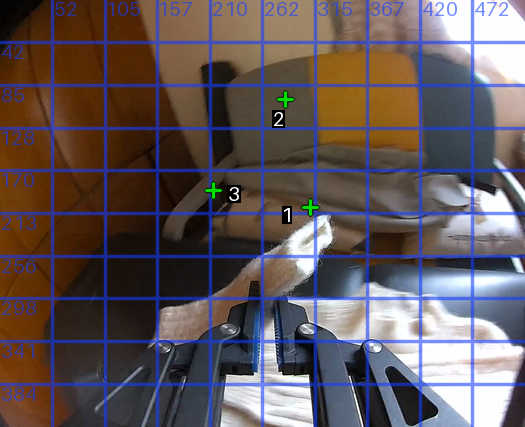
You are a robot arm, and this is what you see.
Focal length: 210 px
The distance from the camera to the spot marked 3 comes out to 30.5 inches.
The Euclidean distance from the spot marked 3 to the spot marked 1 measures 14.7 inches.
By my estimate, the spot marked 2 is 28.0 inches from the camera.
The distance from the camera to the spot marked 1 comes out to 23.3 inches.
